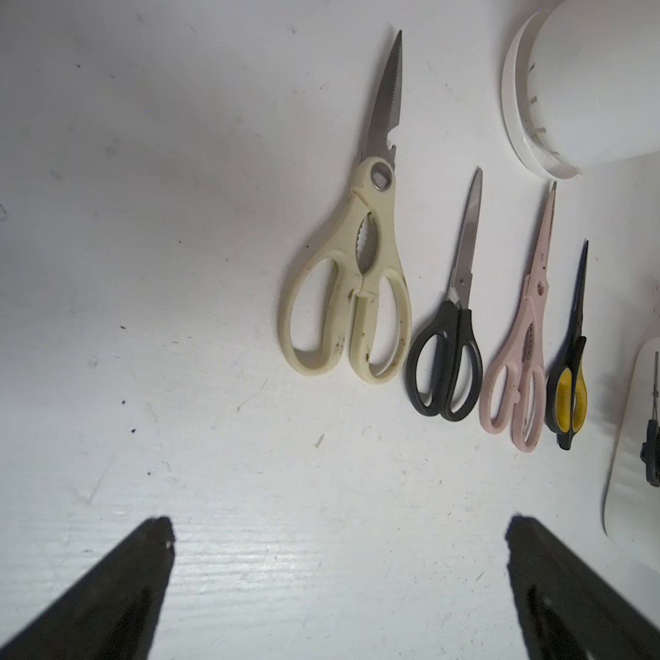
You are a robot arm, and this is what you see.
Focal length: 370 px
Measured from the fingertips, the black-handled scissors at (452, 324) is eighteen centimetres away.
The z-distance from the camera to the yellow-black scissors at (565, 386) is thirty-three centimetres.
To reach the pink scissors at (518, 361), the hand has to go right.
